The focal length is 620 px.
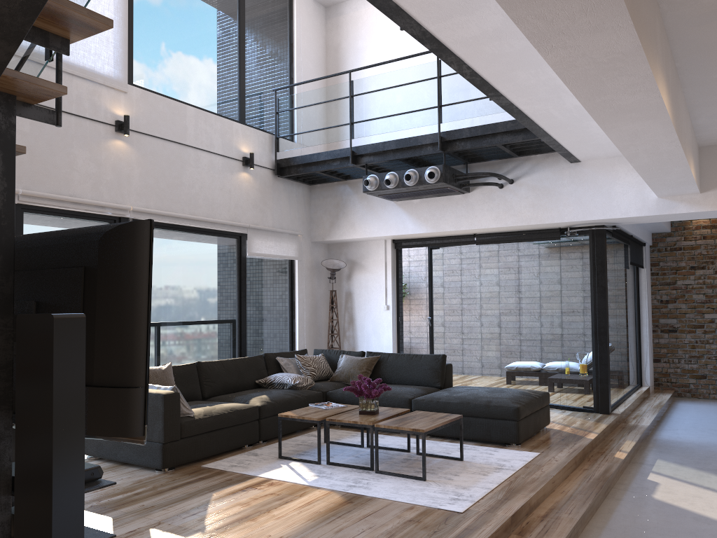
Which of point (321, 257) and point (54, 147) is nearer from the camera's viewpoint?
point (54, 147)

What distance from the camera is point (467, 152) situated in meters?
6.72

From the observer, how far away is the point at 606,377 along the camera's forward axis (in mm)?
6702

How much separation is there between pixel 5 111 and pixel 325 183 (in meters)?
5.92

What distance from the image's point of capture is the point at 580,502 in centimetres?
408

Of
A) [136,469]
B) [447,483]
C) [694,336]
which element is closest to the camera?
[447,483]

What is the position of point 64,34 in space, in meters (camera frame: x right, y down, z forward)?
(-1.05, -0.87, 2.22)

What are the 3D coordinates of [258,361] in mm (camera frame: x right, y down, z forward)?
(-1055, 874, 6518)

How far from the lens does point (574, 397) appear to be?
7.01m

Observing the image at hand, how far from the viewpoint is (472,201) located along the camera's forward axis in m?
7.04

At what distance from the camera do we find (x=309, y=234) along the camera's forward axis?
8.19 meters

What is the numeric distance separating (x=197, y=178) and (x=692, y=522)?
17.4ft

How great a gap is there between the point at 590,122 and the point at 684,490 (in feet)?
9.60

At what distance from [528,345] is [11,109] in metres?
6.32

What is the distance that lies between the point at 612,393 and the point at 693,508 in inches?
115

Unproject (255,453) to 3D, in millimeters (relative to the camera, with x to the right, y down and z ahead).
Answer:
(-840, 1432, 5084)

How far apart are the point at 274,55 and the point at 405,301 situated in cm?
526

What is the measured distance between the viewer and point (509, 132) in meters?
6.13

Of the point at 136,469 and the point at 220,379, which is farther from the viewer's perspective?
the point at 220,379

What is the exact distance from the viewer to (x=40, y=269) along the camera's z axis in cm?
230

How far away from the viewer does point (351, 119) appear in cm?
699

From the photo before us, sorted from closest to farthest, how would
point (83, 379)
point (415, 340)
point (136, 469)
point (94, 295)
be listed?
1. point (83, 379)
2. point (94, 295)
3. point (136, 469)
4. point (415, 340)

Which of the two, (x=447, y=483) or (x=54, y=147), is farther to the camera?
(x=54, y=147)
